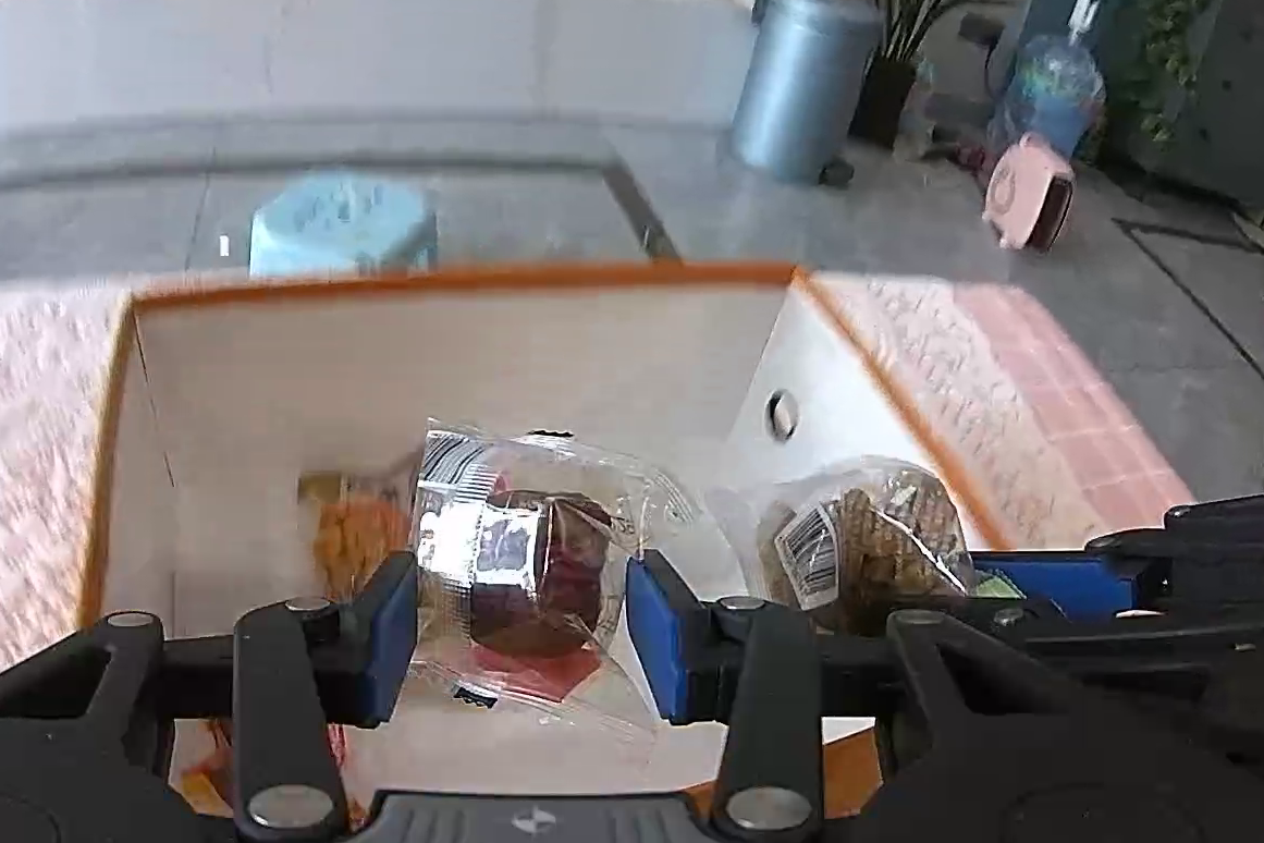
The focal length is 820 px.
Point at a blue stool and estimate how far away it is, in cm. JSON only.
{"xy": [332, 222], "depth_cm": 99.7}
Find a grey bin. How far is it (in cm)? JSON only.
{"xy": [815, 31], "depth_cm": 139.9}
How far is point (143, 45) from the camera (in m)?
1.342
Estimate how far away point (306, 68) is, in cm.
146.6
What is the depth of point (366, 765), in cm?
27.1
